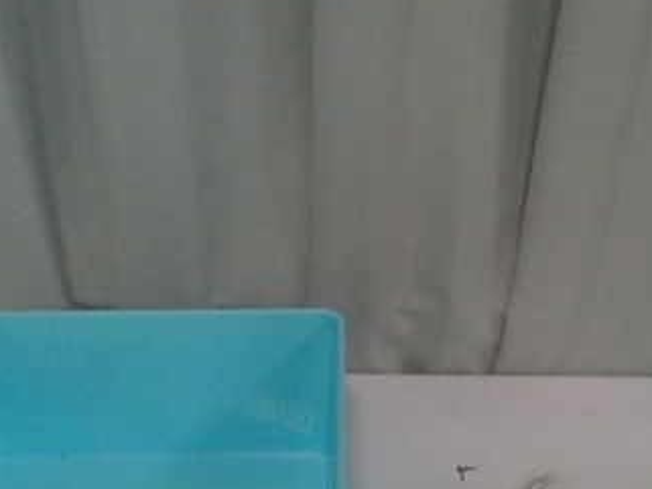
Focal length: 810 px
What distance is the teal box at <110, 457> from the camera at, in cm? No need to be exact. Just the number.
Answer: 51
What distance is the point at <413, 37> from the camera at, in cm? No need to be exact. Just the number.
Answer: 47
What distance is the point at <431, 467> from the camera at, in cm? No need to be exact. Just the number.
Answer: 50
